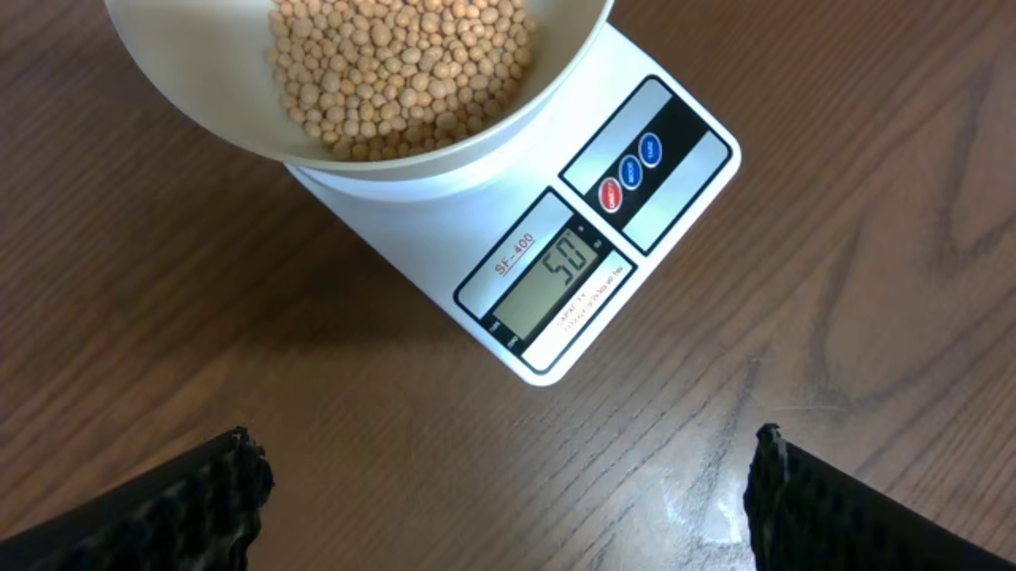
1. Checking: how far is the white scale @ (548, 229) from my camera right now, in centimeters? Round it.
24 centimeters.
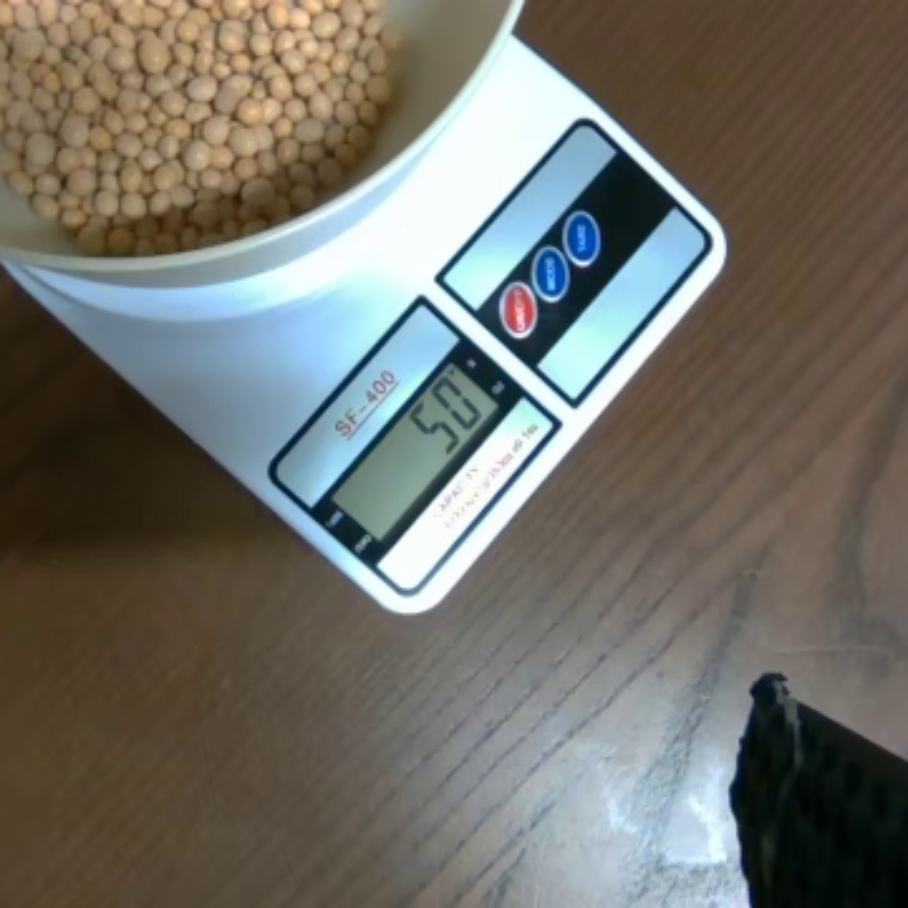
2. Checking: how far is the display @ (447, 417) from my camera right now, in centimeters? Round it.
24 centimeters.
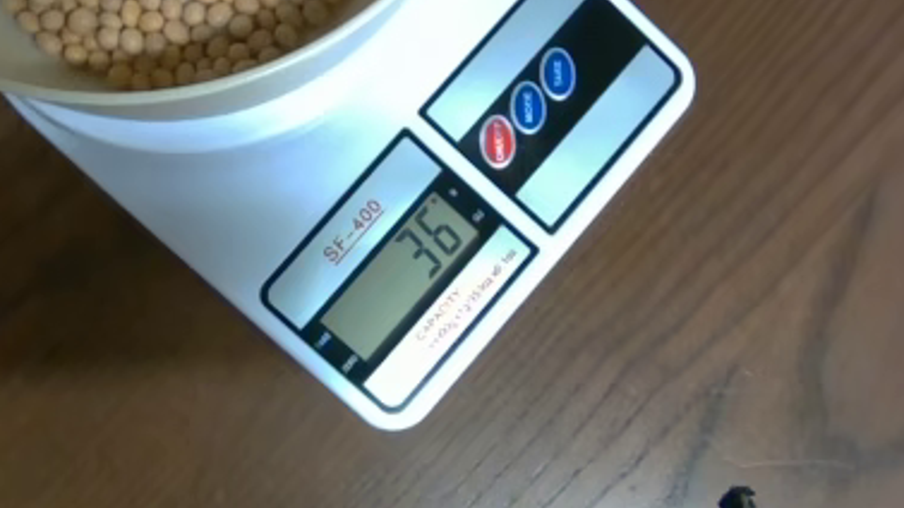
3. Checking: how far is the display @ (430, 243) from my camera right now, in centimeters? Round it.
24 centimeters.
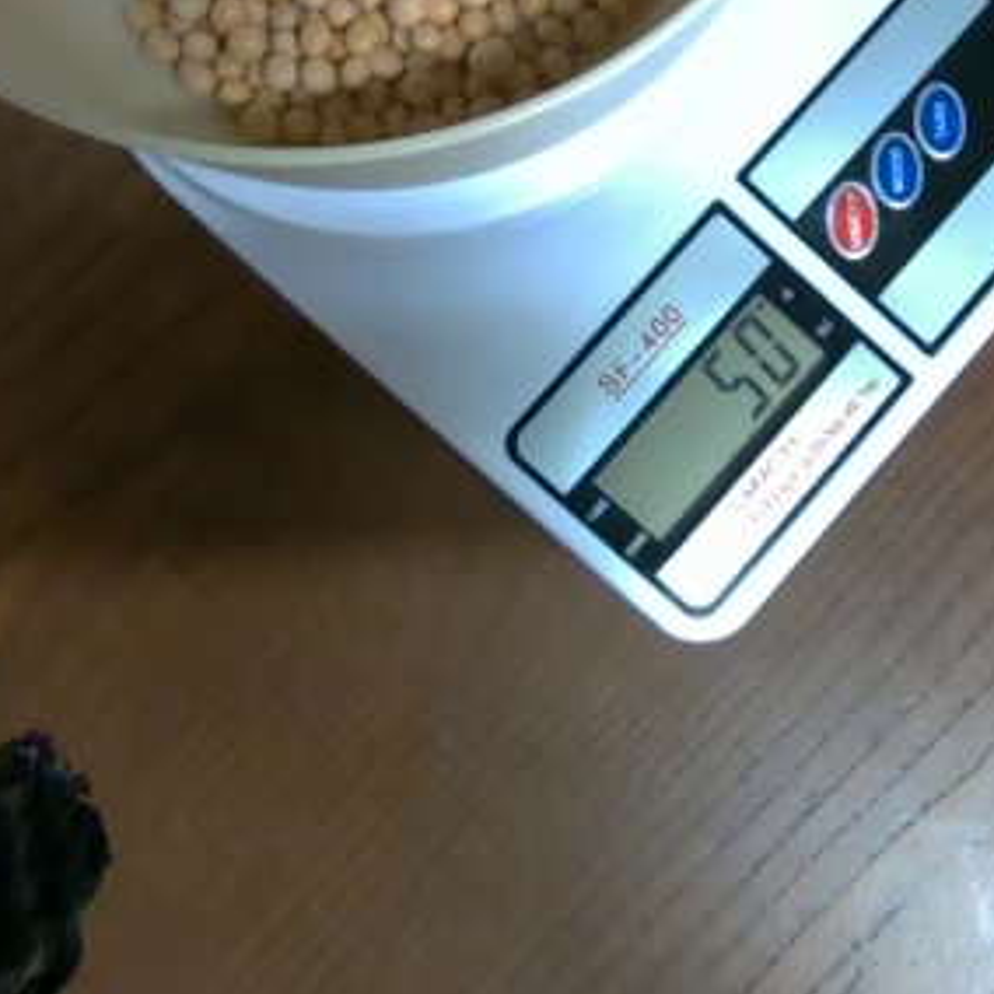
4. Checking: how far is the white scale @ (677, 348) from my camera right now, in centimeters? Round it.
24 centimeters.
